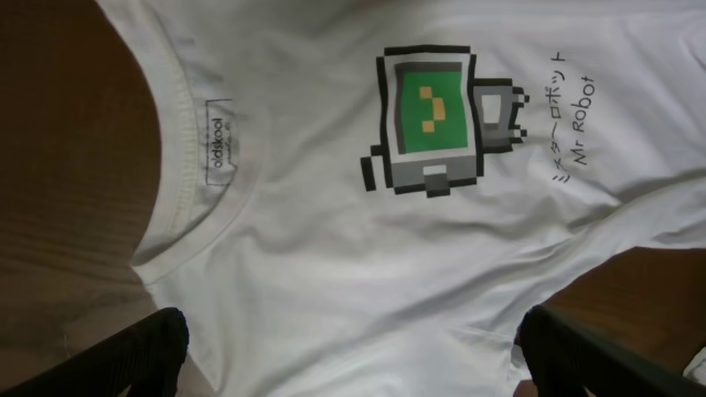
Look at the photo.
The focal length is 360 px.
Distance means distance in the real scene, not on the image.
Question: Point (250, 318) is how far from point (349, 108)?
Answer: Close to 16.5 cm.

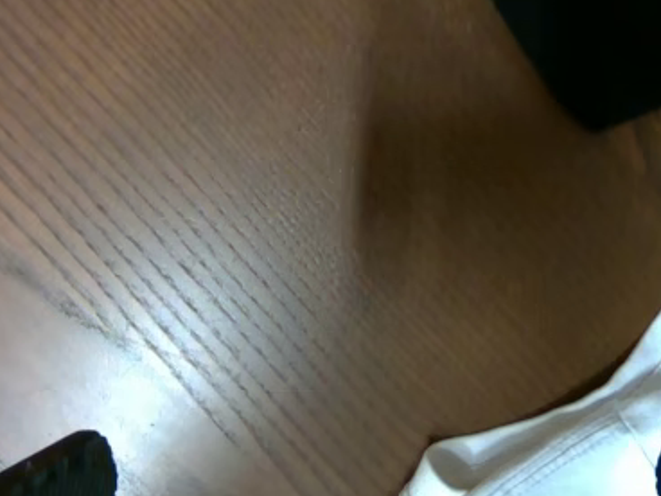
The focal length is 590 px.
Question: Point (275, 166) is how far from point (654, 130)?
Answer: Close to 13.9 cm.

